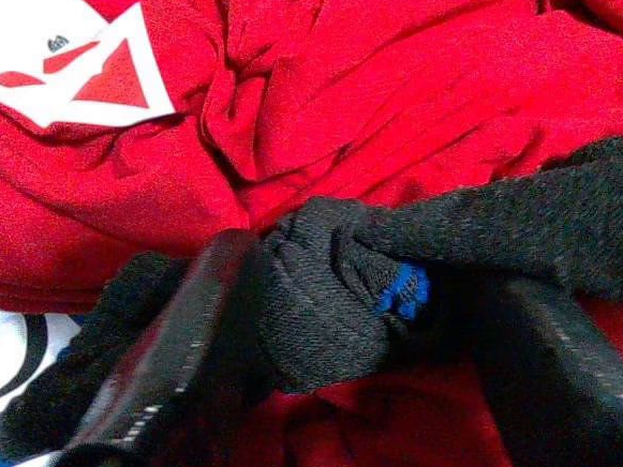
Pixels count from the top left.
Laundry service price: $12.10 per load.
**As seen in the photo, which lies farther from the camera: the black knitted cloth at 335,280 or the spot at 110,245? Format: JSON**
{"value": "spot at 110,245"}

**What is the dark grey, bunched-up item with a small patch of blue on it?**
It is a piece of knitted fabric, possibly a sock.

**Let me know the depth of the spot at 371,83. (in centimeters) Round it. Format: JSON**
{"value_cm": 12}

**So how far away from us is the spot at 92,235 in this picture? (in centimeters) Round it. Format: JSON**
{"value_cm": 12}

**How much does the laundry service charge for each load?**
$12.10 per load

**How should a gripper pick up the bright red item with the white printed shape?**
Pinch a raised fold of the soft fabric and lift it slowly so it doesn't slip or snag.

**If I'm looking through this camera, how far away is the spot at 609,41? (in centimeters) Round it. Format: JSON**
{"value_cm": 12}

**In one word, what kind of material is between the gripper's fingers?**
Fabric

